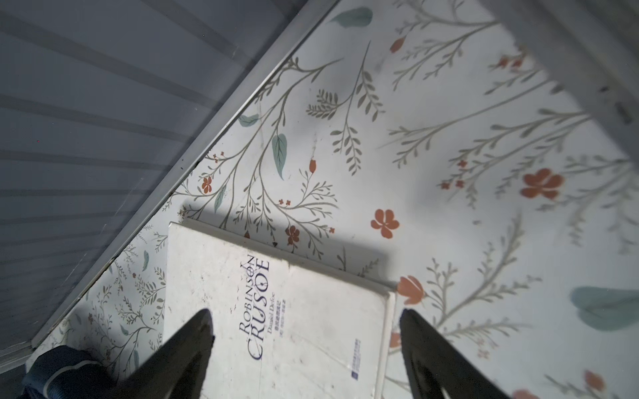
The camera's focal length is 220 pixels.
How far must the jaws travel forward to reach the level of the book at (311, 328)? Roughly 35 millimetres.
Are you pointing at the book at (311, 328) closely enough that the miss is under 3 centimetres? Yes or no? No.
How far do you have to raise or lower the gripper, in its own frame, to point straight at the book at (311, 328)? Down by 56 millimetres.
